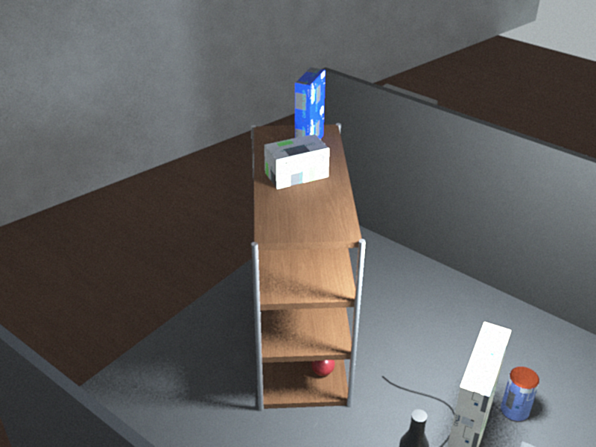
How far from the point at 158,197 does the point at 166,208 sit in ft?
0.381

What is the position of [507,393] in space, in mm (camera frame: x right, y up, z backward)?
(483, -392, -1633)

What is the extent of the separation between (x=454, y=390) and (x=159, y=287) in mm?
1938

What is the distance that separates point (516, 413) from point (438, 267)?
0.563 m

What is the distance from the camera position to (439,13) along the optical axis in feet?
17.225

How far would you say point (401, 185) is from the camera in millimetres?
2067

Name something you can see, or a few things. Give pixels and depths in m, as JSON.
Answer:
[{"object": "box", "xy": [296, 161], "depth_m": 1.513}]

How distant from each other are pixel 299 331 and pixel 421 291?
515 mm

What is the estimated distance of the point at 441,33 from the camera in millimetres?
5375

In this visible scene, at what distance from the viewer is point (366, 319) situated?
1.923 metres

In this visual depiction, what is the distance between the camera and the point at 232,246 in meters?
3.621

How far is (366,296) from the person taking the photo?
1998mm

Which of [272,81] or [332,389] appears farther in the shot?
[272,81]

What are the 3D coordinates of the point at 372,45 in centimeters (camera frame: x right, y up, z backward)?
(51.6, 123.7, -493.9)

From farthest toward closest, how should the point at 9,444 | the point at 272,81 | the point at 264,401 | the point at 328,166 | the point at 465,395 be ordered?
the point at 272,81, the point at 9,444, the point at 264,401, the point at 328,166, the point at 465,395

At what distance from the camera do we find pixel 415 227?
2113 millimetres

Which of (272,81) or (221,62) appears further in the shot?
(272,81)

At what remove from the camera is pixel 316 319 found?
167.0 cm
